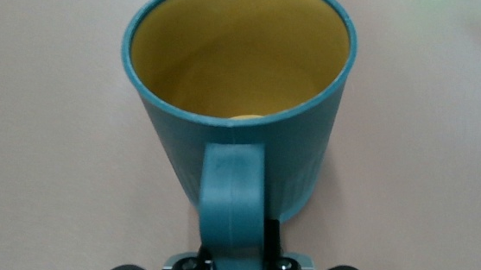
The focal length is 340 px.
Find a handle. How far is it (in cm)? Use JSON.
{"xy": [232, 178], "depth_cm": 9.8}
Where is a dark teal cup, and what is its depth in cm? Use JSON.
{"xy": [238, 59], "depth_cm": 16.5}
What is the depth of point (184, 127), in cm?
10.1
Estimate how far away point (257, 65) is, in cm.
16.8
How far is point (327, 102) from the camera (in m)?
0.108
